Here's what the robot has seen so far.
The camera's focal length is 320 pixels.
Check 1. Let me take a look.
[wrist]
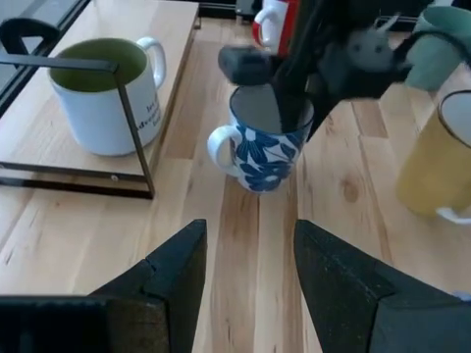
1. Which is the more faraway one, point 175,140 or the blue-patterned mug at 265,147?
Point 175,140.
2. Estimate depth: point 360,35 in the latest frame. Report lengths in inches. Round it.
Approx. 10 inches.
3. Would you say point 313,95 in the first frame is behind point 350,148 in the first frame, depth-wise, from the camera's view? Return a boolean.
False
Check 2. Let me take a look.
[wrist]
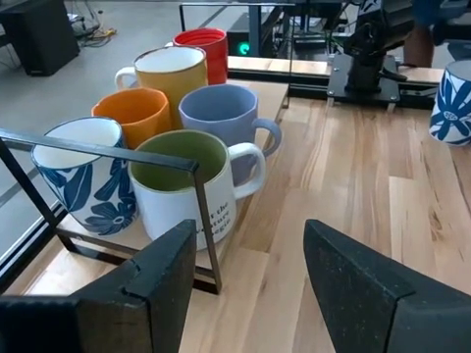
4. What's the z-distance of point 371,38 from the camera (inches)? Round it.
Approx. 21 inches.
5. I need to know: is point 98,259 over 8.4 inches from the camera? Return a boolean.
True
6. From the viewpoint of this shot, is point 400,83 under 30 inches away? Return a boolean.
True
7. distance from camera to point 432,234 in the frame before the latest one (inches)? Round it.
Approx. 14 inches.
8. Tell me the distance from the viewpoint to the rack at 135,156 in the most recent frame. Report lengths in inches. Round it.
Approx. 9 inches.
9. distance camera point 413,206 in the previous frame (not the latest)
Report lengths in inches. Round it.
Approx. 15 inches.
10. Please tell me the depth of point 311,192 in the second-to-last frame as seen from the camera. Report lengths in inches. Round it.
Approx. 15 inches.
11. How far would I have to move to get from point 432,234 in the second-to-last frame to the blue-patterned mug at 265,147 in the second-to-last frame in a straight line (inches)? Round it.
Approx. 9 inches.
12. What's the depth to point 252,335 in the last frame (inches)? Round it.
Approx. 12 inches.
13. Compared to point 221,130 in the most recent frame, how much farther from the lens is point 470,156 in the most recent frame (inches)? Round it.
Approx. 6 inches.
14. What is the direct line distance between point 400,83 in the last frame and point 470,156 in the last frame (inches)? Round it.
Approx. 8 inches.
